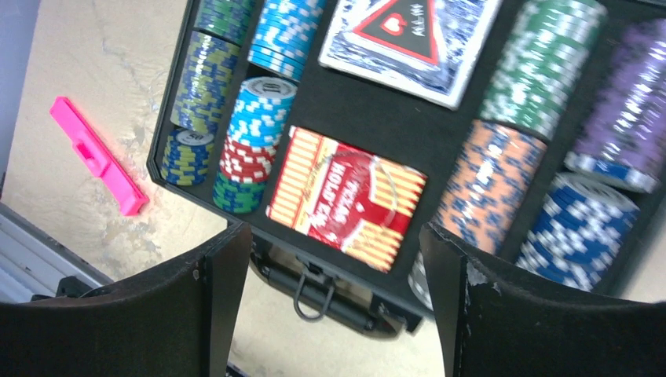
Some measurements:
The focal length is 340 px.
<question>Identify the one closer to the camera: the blue card deck at <408, 39> or the point at <571, 34>.</question>
<answer>Should be the point at <571, 34>.</answer>
<question>Need depth of the red card deck at <345, 199> from the camera. Measure in millimetres.</question>
<answer>215 mm or so.</answer>
<question>Under 730 mm from the camera, the point at <45, 27>? Reply YES or NO.</question>
<answer>YES</answer>
<question>Please identify which of the point at <85, 217> and the point at <626, 188> is nearest the camera.</question>
<answer>It's the point at <626, 188>.</answer>
<question>Tell me the distance from the viewpoint to the point at <621, 49>. Measure in millimetres.</question>
<answer>I'd say 169 mm.</answer>
<question>Give the depth of the point at <102, 292> relative to the camera. Measure in millimetres.</question>
<answer>Its depth is about 74 mm.</answer>
<question>At what distance from the camera does the point at <512, 312> appear? Measure in millimetres.</question>
<answer>71 mm.</answer>
